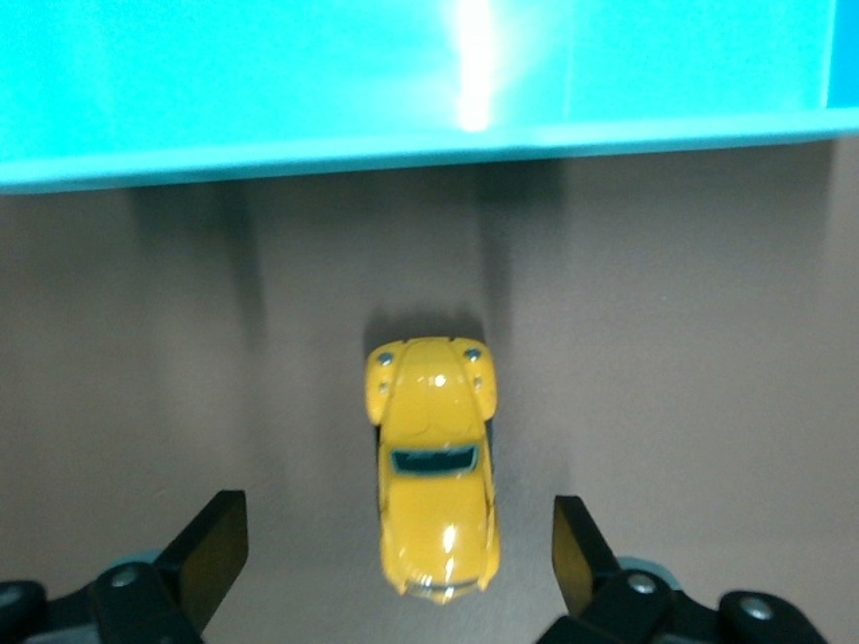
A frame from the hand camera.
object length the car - 0.090 metres
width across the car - 0.039 metres
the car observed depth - 0.171 metres
